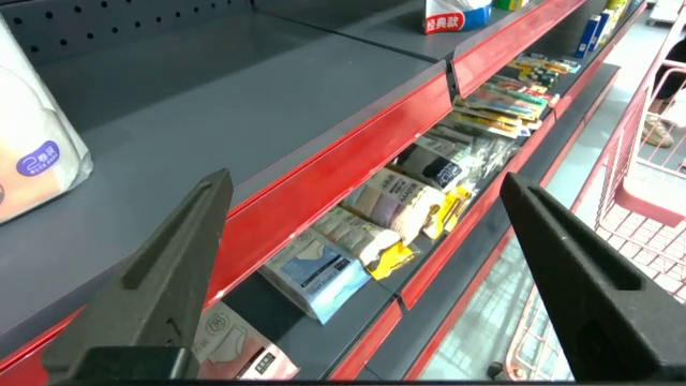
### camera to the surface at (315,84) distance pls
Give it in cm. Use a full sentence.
The surface at (315,84) sits 31.5 cm from the camera.

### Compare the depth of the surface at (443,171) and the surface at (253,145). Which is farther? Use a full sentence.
Comparing the surface at (253,145) and the surface at (443,171), the more distant object is the surface at (443,171).

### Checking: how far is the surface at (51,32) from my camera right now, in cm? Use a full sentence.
The surface at (51,32) appears at a camera distance of 35.7 cm.

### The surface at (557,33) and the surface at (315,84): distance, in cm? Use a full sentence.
The actual distance between the surface at (557,33) and the surface at (315,84) is close to 161.2 cm.

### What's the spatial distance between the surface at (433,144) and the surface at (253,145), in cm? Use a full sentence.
The 3D distance between the surface at (433,144) and the surface at (253,145) comes to 62.7 cm.

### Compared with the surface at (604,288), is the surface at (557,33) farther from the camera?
Yep.

